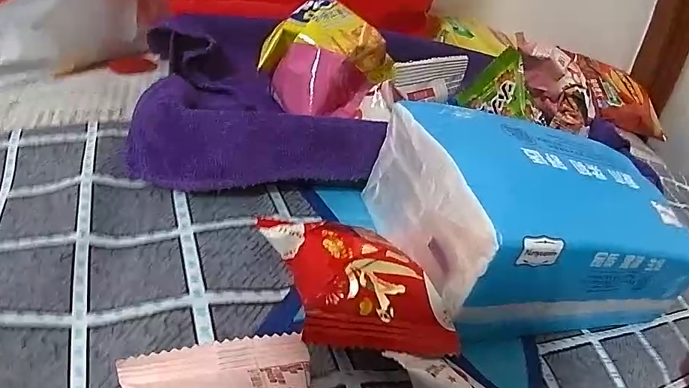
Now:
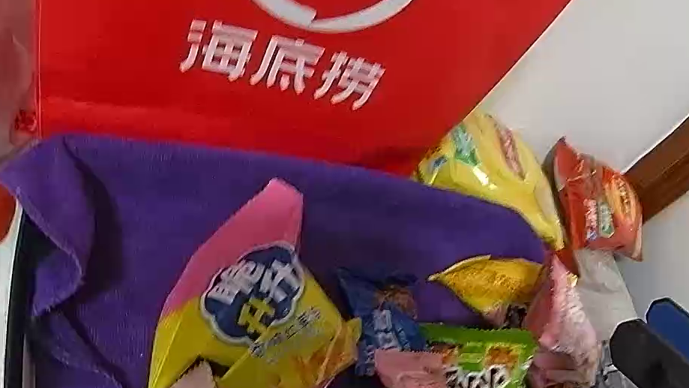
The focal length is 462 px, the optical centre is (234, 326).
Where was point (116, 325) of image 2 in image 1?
[236, 84]
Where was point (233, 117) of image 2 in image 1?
[291, 0]
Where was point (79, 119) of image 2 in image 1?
[198, 8]
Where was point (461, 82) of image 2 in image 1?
out of view
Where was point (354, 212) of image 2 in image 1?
hidden
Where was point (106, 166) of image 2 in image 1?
[218, 28]
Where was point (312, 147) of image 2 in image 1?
hidden
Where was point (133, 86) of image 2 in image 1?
out of view
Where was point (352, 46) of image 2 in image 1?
out of view
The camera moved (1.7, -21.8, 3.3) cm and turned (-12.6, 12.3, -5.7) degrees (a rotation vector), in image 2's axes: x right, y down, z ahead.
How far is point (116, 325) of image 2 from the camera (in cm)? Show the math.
Match in image 1: (236, 84)
Lens distortion: too large to triangulate
Depth by eye: about 19.9 cm
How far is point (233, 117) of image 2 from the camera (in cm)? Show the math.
Match in image 1: (291, 0)
Lens distortion: too large to triangulate
Depth by eye: about 21.3 cm
